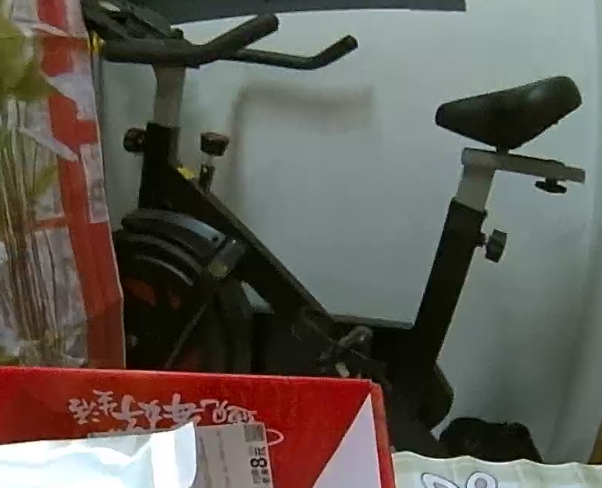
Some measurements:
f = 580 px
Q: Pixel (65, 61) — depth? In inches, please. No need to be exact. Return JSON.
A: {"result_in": 36}
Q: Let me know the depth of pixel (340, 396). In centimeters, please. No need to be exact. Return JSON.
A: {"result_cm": 37}
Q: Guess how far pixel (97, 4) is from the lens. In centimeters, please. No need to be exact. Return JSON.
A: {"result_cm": 103}
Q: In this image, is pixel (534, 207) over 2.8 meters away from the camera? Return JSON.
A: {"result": false}
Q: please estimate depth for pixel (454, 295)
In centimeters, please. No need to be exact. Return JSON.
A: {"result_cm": 96}
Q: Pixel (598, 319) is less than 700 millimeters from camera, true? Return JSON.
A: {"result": false}
